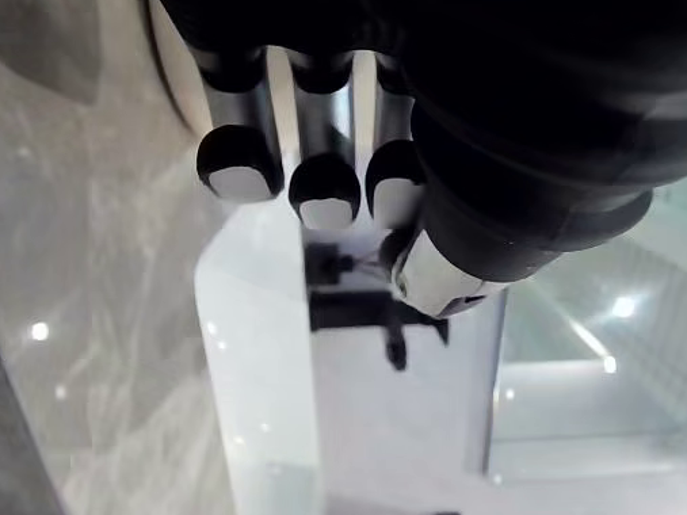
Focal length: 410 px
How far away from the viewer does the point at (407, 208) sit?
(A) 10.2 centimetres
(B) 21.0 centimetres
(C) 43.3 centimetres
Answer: A
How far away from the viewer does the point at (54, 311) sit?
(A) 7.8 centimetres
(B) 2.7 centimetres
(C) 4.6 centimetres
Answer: A
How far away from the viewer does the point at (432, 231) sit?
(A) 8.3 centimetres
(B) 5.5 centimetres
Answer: A
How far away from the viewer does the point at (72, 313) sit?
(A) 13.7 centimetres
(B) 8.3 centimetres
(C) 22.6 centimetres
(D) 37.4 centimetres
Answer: B
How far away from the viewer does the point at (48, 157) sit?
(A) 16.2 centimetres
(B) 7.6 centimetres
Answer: B
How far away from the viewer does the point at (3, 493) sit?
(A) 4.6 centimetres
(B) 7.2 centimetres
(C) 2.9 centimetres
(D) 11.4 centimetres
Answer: B
